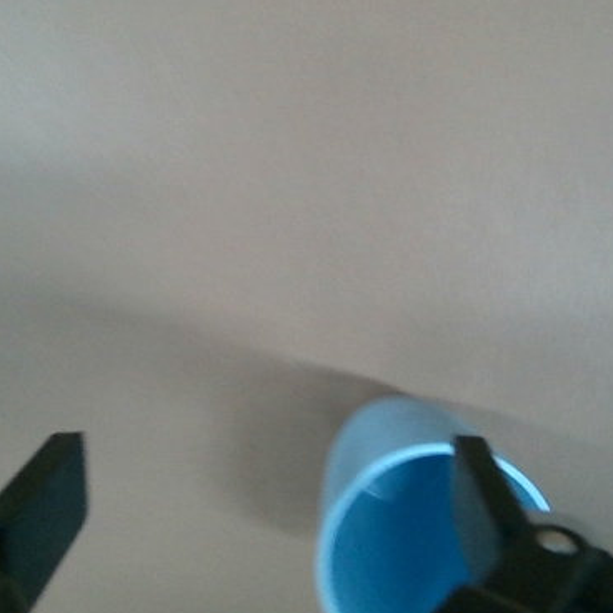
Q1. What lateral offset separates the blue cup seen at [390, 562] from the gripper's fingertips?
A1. Right: 4.1 centimeters

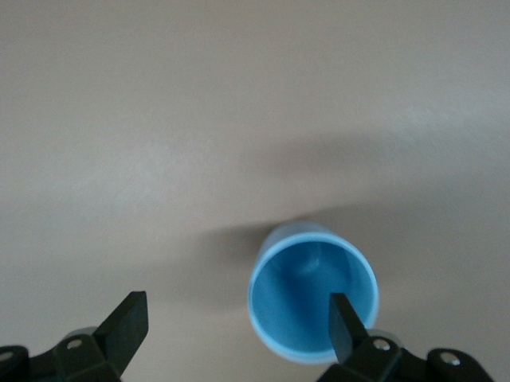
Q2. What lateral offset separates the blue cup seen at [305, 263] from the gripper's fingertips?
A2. Right: 5.3 centimeters

